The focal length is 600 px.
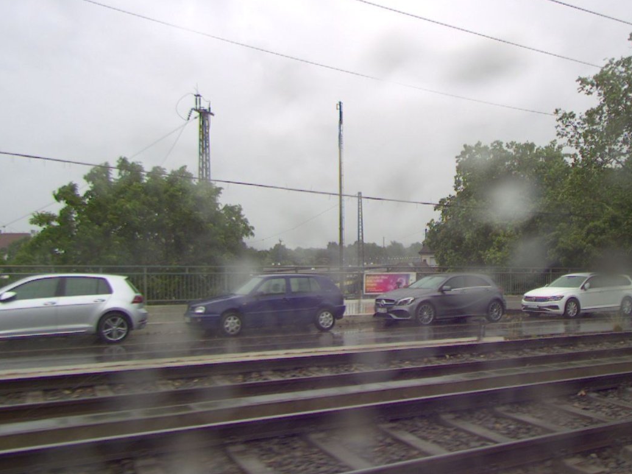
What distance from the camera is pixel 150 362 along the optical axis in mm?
8266

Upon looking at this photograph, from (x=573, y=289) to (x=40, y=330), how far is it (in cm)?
1525

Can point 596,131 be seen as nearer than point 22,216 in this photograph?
No

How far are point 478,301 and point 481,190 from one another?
155 feet

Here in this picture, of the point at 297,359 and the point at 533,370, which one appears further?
the point at 297,359

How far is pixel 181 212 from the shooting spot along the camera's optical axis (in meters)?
23.9

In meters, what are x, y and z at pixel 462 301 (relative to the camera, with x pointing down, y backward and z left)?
(1.80, -17.18, -4.32)

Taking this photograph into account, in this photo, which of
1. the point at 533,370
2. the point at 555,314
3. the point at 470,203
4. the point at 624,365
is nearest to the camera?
the point at 533,370

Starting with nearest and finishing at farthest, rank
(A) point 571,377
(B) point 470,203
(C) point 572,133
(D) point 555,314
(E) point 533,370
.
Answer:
(A) point 571,377 → (E) point 533,370 → (D) point 555,314 → (C) point 572,133 → (B) point 470,203

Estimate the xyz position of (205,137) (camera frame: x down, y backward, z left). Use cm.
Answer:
(-578, -3798, 666)

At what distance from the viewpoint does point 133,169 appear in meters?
26.4

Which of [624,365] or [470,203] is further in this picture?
[470,203]

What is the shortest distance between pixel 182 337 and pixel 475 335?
808 cm

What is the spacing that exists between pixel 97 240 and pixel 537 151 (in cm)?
5005

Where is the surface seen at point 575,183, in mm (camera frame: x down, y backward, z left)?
(-3247, -35779, -16055)

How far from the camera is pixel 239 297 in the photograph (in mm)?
14446

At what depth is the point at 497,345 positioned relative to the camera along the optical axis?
31.9ft

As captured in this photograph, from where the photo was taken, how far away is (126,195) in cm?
2473

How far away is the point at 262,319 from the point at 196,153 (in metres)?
24.8

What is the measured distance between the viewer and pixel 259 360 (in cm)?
813

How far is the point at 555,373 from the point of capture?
7.12 m

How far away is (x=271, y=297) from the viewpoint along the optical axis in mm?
14739

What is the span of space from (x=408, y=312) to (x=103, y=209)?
13.8m
